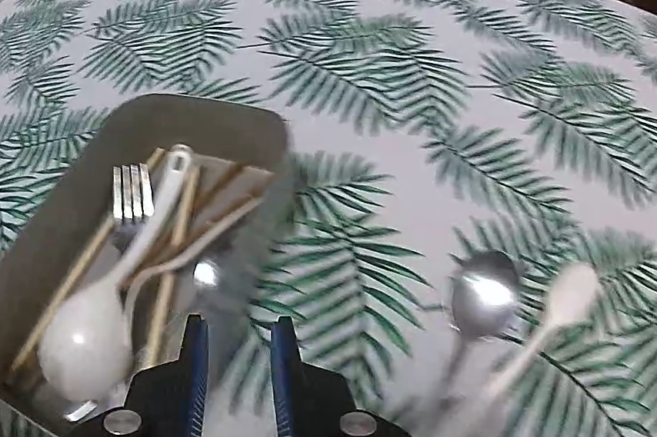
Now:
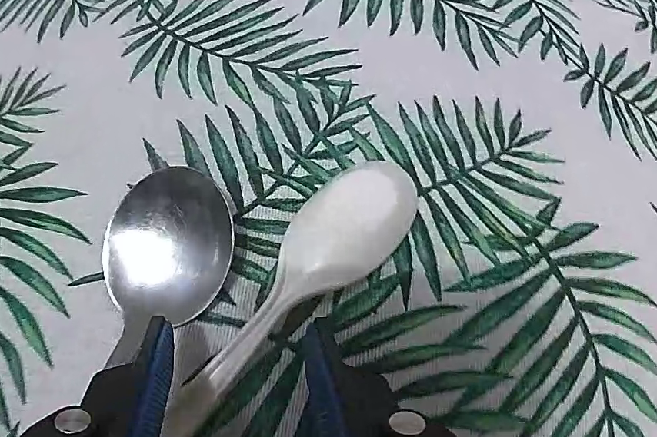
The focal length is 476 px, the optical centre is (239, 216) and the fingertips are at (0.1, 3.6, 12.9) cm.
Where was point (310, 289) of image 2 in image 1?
[554, 326]
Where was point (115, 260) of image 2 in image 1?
[469, 301]
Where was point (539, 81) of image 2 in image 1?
out of view
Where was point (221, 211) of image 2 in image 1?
[517, 279]
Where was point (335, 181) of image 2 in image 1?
[565, 269]
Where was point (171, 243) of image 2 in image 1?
[507, 295]
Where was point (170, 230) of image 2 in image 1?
[506, 287]
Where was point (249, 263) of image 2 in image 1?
[522, 309]
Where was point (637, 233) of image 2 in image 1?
out of view
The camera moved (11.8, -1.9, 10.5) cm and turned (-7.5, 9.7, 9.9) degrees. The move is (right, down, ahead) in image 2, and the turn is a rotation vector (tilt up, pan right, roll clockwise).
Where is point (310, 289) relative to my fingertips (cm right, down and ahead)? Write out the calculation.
Match in image 1: (554, 326)
Lens distortion: too large to triangulate
Depth by eye ≈ 13.9 cm
Right of the camera = (x - centre x) × depth / focal length = (310 - 239) × 13.9 / 476 = 2.1 cm
Down from the camera = (y - centre y) × depth / focal length = (289 - 216) × 13.9 / 476 = 2.1 cm
From the fingertips = (right, down, depth) - fingertips = (2.1, 2.1, 13.9) - (0.1, 3.6, 12.9) = (2.0, -1.5, 1.0) cm
Would closing now pinch that exact spot? maybe
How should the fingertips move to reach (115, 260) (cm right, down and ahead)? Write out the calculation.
Match in image 1: (469, 301)
Lens distortion: too large to triangulate
Depth by eye ≈ 14.8 cm
Right of the camera = (x - centre x) × depth / focal length = (115 - 239) × 14.8 / 476 = -3.9 cm
Down from the camera = (y - centre y) × depth / focal length = (260 - 216) × 14.8 / 476 = 1.4 cm
From the fingertips = (right, down, depth) - fingertips = (-3.9, 1.4, 14.8) - (0.1, 3.6, 12.9) = (-4.0, -2.2, 1.9) cm
Would closing now pinch that exact spot? no
